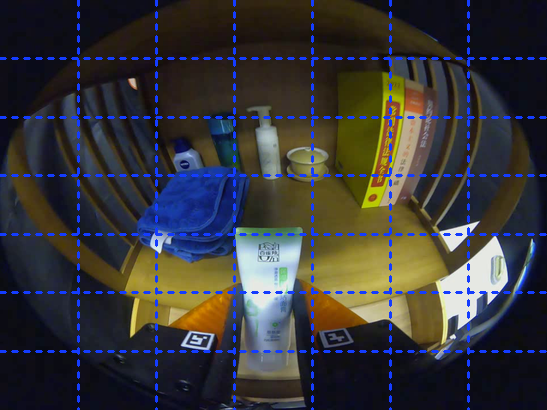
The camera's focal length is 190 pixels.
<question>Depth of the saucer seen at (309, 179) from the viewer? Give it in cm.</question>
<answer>40.4</answer>
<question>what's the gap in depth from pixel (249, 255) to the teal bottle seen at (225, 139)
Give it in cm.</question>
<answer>24.2</answer>
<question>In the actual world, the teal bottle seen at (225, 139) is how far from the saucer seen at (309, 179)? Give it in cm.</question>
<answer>20.6</answer>
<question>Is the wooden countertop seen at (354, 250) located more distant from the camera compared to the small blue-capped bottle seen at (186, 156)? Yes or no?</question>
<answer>No</answer>
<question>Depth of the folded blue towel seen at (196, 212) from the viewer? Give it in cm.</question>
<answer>25.8</answer>
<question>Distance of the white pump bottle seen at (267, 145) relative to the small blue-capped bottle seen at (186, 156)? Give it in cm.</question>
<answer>19.6</answer>
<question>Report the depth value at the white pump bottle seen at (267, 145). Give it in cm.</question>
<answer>37.5</answer>
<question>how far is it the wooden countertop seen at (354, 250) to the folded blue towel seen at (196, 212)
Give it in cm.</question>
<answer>25.3</answer>
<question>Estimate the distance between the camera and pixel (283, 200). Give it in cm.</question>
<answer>38.5</answer>
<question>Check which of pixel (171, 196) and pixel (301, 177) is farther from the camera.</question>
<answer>pixel (301, 177)</answer>
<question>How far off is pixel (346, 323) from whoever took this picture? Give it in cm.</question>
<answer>7.3</answer>
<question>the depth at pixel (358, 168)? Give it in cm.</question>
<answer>33.8</answer>
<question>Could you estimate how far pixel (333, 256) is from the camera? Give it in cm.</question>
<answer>26.6</answer>
